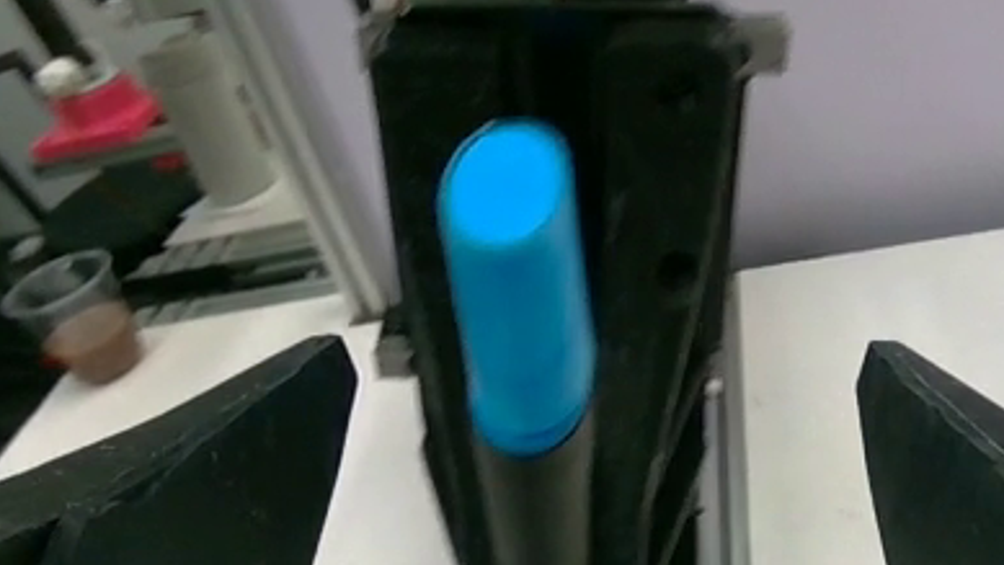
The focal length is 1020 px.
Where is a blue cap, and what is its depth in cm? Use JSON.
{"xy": [509, 233], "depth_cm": 11.3}
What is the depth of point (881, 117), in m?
0.78
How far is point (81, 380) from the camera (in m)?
0.90
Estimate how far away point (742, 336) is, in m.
0.75
